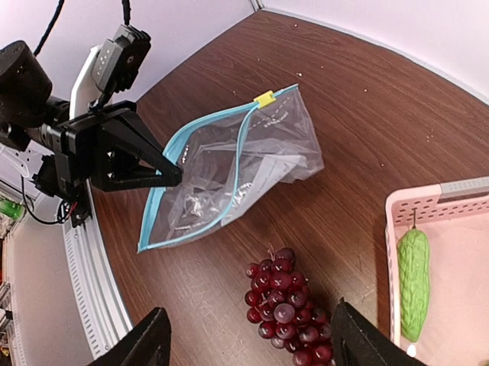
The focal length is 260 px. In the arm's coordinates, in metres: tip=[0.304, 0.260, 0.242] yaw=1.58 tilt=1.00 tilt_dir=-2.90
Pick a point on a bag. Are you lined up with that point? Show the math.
Bag: pixel (233, 152)
Spot straight below the gripper: (310, 319)
Offset right in the image ≈ -0.035 m
Offset up in the image ≈ 0.130 m
Image right, in the arm's axes = (cos(yaw), sin(yaw)) = (cos(1.58), sin(1.58)) = (-0.009, 1.000)
Image up, in the arm's axes = (-sin(yaw), cos(yaw)) = (-1.000, -0.009)
Move = offset right × image right + offset up × image up = -0.035 × (-0.009, 1.000) + 0.130 × (-1.000, -0.009) = (-0.130, -0.036) m
Goal = tip + move = (0.304, 0.260) + (-0.130, -0.036) = (0.174, 0.224) m
Distance to move = √((-0.130)² + (-0.036)²) = 0.135 m
Lined up (within 0.02 m)? 0.135 ≥ 0.02, so no
